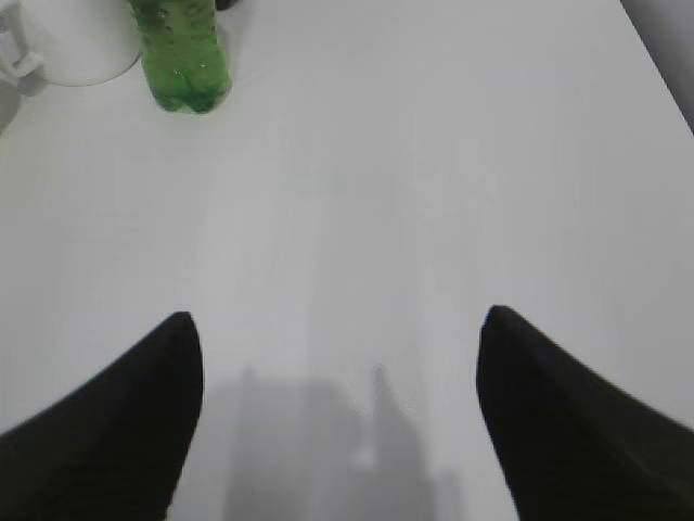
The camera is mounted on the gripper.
to point at the green bottle how must the gripper move in left right and up down
(in mm)
Answer: 90 left, 39 up
What is the depth gap between the gripper fingertips and the green bottle, along the approach direction only (mm)? Leave out the unit.
Answer: 238
